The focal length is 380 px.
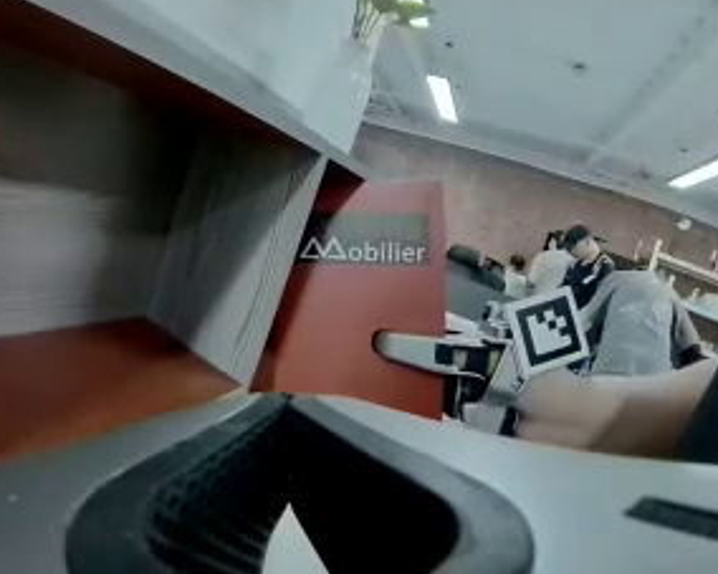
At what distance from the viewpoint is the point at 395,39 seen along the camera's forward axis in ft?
10.43

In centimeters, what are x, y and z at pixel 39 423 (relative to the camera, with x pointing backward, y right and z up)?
(-17.4, -17.7, -8.9)

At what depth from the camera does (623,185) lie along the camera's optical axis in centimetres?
457.2

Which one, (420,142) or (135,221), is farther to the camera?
(420,142)

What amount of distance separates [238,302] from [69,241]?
0.14 meters

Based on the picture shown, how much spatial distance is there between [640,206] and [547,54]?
2931 mm

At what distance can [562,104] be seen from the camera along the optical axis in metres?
3.49

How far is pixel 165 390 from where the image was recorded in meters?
0.26

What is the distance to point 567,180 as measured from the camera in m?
4.77

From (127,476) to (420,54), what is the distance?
13.655 ft

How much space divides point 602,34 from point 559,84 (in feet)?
3.03

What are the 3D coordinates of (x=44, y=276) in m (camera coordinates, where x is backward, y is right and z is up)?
(-0.227, -0.231, -0.002)

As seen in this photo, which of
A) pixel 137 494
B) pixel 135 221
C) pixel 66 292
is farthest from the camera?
pixel 135 221

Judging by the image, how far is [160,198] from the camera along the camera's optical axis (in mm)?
305

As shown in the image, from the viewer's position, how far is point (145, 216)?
0.30 metres

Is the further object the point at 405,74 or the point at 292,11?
the point at 405,74

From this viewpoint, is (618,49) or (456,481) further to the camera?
(618,49)

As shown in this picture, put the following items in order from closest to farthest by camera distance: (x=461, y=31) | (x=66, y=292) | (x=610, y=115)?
(x=66, y=292), (x=461, y=31), (x=610, y=115)

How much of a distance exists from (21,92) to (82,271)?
0.489 feet

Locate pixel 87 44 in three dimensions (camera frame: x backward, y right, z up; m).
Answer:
(-0.106, -0.105, 0.093)

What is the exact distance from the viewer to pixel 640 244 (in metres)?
4.57

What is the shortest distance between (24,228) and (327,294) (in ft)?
0.91

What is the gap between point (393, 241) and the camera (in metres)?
0.39
